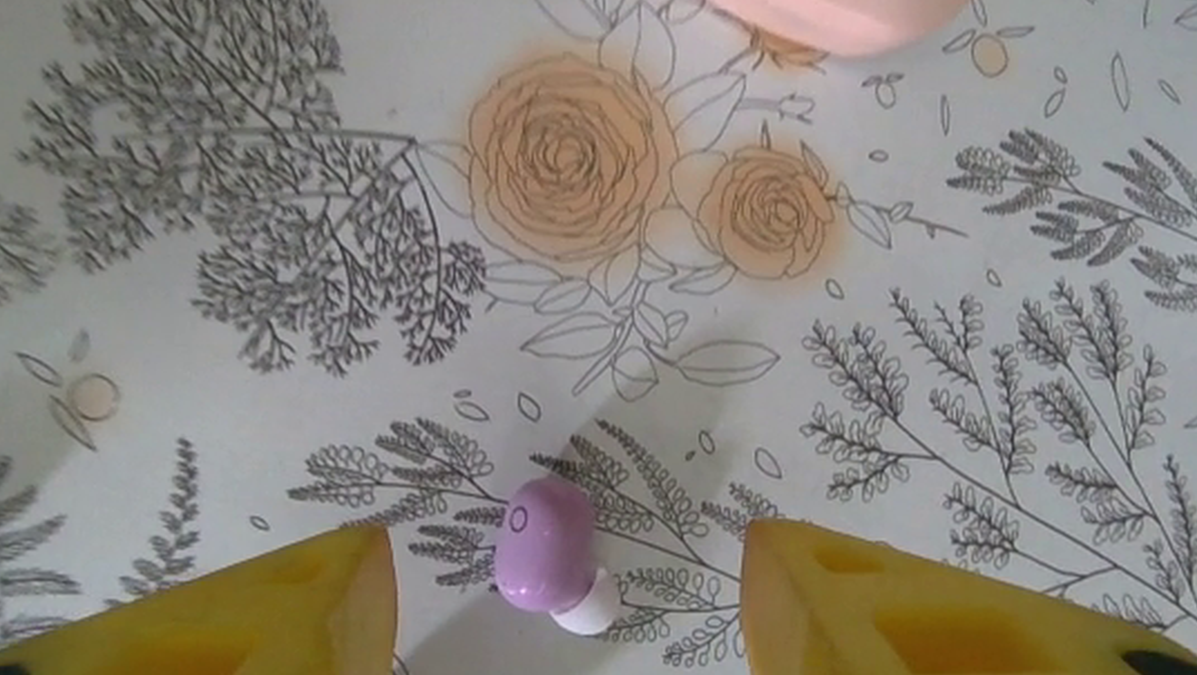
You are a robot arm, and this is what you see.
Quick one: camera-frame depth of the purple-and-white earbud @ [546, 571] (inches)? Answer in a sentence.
From the lens, the purple-and-white earbud @ [546, 571] is about 5.6 in away.
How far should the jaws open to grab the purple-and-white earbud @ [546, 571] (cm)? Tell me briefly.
The purple-and-white earbud @ [546, 571] has a width of 1.7 cm.
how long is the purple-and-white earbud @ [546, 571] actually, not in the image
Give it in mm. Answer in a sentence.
Judging from the image, the purple-and-white earbud @ [546, 571] is about 28 mm long.
